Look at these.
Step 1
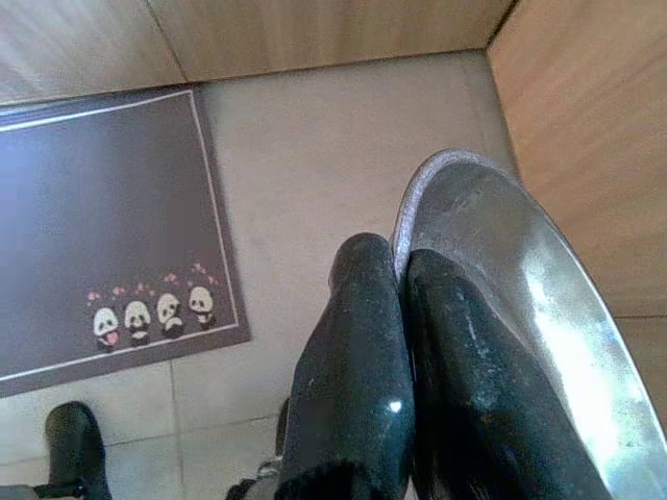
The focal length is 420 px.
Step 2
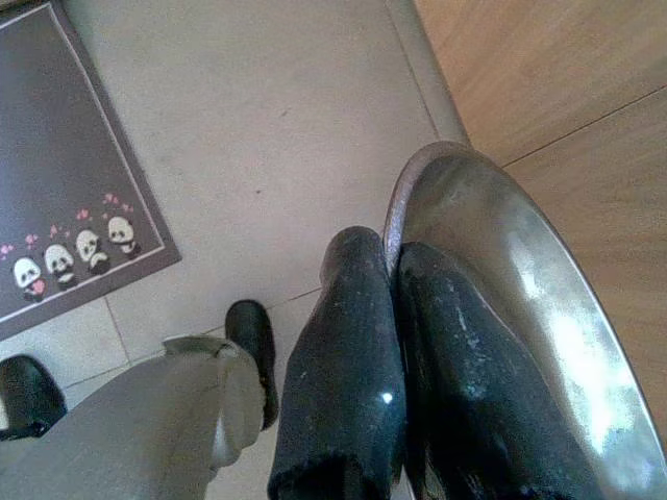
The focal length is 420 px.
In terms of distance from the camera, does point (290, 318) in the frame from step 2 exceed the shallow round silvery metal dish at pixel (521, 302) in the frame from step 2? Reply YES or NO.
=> YES
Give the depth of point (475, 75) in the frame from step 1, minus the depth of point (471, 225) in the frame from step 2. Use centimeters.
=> 56.8 cm
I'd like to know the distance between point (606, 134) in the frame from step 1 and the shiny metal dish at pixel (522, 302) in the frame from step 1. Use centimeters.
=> 42.9 cm
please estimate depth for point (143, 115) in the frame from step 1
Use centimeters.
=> 70.6 cm
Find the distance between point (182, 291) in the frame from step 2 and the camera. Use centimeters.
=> 63.7 cm
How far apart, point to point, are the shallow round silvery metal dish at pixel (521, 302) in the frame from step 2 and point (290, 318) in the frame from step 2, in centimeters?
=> 47.7 cm
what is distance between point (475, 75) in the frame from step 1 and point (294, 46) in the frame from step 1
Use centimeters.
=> 33.1 cm
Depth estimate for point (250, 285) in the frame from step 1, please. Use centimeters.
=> 66.9 cm
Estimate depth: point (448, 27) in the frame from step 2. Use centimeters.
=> 59.8 cm
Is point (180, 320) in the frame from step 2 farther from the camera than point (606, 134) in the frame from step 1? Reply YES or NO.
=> YES
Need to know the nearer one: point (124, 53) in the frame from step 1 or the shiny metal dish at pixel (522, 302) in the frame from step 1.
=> the shiny metal dish at pixel (522, 302) in the frame from step 1
